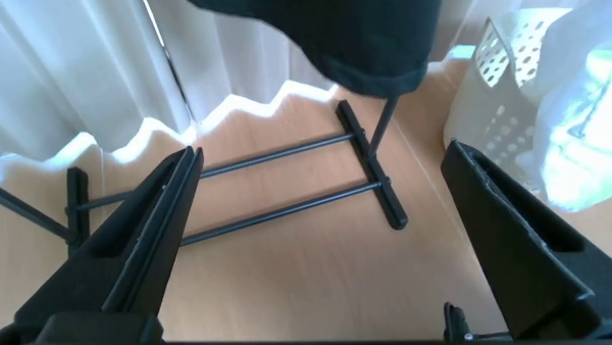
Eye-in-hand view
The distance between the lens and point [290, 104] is 1060 mm.
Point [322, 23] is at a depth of 202 mm.
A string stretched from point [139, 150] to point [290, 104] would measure 472 mm.
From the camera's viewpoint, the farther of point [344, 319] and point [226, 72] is point [226, 72].
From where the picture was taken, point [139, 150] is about 948 mm away.
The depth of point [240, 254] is 816 mm.
